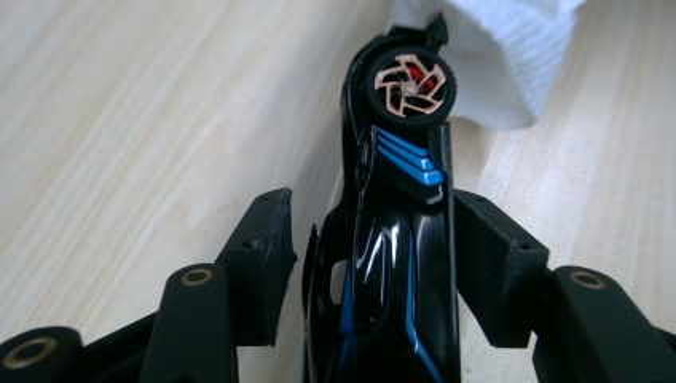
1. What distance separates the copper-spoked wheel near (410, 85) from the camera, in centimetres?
8.6 centimetres
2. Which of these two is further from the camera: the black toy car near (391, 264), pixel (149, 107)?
Pixel (149, 107)
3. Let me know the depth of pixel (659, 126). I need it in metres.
0.142 metres
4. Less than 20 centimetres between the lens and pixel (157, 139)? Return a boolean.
True
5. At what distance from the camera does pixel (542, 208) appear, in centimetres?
13.6 centimetres
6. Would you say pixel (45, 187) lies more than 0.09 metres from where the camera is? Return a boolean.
True
